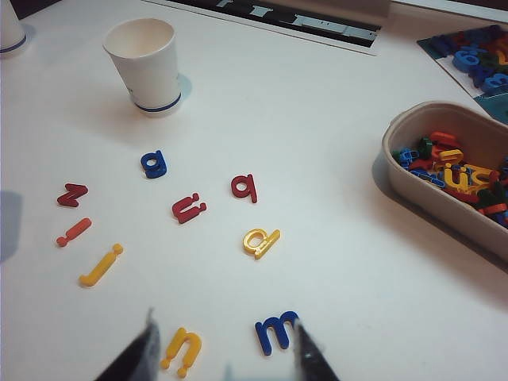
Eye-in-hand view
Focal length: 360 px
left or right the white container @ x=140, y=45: Left.
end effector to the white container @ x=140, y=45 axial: 36.4 centimeters.
